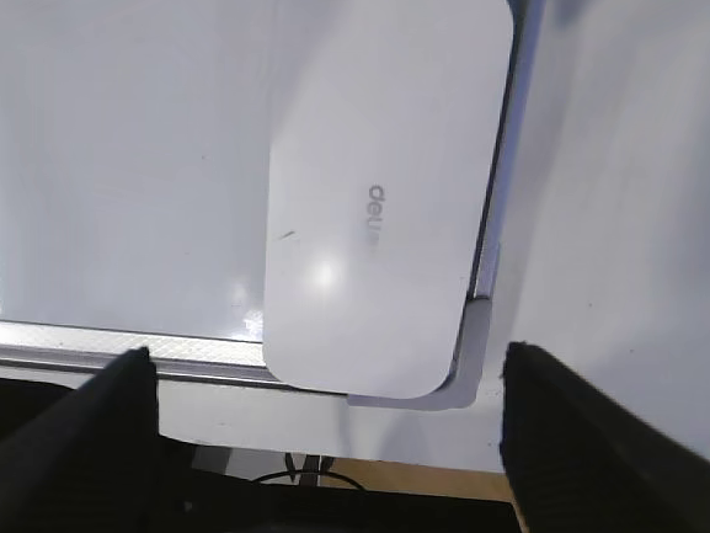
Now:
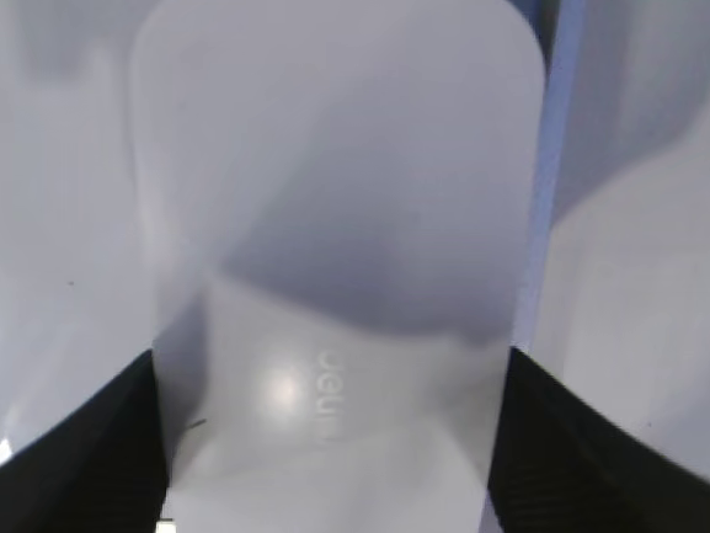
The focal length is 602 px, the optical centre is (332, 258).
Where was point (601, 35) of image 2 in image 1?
[560, 17]
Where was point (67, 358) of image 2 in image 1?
[181, 219]
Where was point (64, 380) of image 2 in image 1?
[177, 236]
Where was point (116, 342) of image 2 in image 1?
[216, 210]
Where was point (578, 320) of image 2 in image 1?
[538, 220]
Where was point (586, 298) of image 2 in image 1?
[543, 204]
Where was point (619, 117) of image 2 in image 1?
[570, 74]
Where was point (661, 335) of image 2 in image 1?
[595, 236]
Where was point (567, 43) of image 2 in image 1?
[537, 21]
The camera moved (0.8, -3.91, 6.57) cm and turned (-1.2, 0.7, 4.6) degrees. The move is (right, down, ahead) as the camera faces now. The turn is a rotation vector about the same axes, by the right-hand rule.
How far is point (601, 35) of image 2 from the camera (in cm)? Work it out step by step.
Match in image 1: (560, 17)
Lens distortion: small
Without the rotation = (560, 17) rotated by (1.2, -0.7, -4.6) degrees = (533, -14)
Shift in x = 533 - 601 = -68 px
Pixels from centre = 533 - 332 = 201 px
Depth = (focal length · move right - pixels from centre · move ahead) / shift = (602 · 0.8 - 201 · 6.57) / (-68) = (481.6 - 1320.57) / (-68) = -838.97 / (-68) = 12.3 cm
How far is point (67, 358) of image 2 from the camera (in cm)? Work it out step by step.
Match in image 1: (181, 219)
Lens distortion: small
Without the rotation = (181, 219) rotated by (1.2, -0.7, -4.6) degrees = (170, 219)
Shift in y = 219 - 358 = -139 px
Pixels from centre = 219 - 258 = -39 px
Depth = (focal length · move down - pixels from centre · move ahead) / shift = (602 · (-3.91) - (-39) · 6.57) / (-139) = (-2353.82 - (-256.23)) / (-139) = -2097.59 / (-139) = 15.1 cm
